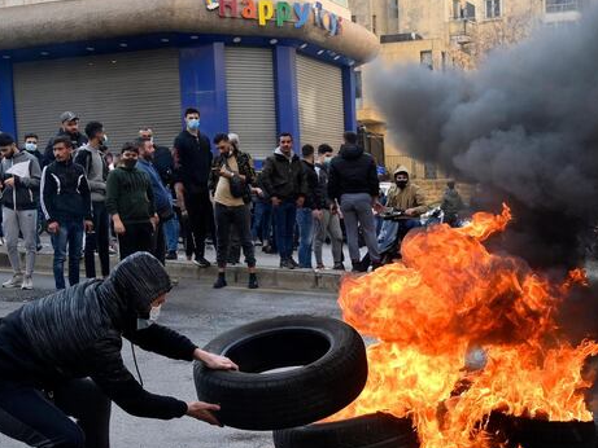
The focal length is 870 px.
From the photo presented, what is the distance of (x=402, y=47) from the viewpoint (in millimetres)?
48336

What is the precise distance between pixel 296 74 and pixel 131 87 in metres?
4.81

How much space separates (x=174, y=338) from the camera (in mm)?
4672

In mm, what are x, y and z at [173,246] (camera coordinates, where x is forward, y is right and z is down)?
(14724, -2075, 382)

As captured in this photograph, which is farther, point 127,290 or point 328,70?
point 328,70

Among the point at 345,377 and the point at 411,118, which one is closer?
the point at 345,377

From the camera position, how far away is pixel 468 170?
6018 millimetres

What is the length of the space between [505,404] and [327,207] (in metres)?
8.83

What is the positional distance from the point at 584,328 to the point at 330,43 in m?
22.8

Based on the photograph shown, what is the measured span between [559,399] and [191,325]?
5.31 metres

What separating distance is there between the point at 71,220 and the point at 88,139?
139cm

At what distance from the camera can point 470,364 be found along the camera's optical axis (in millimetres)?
6882

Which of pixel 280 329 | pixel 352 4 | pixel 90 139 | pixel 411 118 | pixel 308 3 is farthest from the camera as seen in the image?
pixel 352 4

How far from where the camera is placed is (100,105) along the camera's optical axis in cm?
2620

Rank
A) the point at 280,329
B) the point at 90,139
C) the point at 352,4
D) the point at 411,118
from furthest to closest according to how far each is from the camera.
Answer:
the point at 352,4
the point at 90,139
the point at 411,118
the point at 280,329

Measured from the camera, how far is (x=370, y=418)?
485cm

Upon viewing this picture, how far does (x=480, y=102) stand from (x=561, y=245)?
1.17 meters

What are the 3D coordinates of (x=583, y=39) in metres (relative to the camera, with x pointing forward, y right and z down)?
(6.11, 2.04, -1.33)

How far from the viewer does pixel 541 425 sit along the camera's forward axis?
4835 mm

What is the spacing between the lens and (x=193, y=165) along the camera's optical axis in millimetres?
13159

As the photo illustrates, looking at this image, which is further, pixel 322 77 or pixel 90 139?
pixel 322 77

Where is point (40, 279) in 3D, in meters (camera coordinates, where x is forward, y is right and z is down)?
(13.42, -3.83, 0.83)

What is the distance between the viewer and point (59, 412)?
13.9 feet
